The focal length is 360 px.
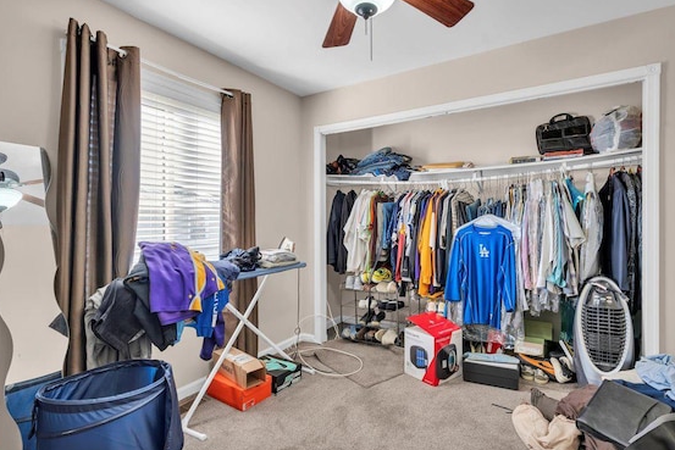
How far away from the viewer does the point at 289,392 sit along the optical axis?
2.70m

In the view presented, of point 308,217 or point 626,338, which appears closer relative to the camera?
point 626,338

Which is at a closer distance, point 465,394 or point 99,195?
point 99,195

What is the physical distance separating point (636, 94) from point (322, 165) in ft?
9.30

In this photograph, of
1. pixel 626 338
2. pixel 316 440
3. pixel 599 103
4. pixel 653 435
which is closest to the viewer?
pixel 653 435

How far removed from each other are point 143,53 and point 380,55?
1701 mm

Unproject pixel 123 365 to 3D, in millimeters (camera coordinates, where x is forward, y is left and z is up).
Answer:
(1781, 1016, -672)

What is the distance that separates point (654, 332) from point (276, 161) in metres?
3.22

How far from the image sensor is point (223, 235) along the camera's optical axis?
300cm

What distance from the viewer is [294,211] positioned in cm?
379

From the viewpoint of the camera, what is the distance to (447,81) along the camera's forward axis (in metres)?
3.04

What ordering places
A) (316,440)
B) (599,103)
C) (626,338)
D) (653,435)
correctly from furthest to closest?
(599,103)
(626,338)
(316,440)
(653,435)

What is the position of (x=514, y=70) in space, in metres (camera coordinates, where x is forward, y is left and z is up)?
(2.75, -1.37, 1.19)

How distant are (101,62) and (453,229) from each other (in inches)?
110

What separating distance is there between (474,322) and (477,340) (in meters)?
0.26

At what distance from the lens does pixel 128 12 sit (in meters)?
2.37

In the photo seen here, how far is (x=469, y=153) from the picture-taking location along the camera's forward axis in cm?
376

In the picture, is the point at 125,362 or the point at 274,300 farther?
the point at 274,300

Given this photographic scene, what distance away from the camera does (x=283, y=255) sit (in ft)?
8.82

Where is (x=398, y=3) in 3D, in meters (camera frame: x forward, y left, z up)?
(2.20, -0.37, 1.34)

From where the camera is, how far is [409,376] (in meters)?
2.94

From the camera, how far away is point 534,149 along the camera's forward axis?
3.40 m

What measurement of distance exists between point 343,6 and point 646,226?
7.62 ft
